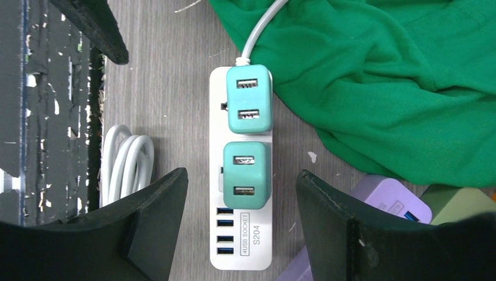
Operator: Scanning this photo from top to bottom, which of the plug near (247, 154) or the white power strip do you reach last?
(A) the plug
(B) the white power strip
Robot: (B)
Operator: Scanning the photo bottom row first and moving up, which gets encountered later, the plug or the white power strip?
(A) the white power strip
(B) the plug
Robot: (B)
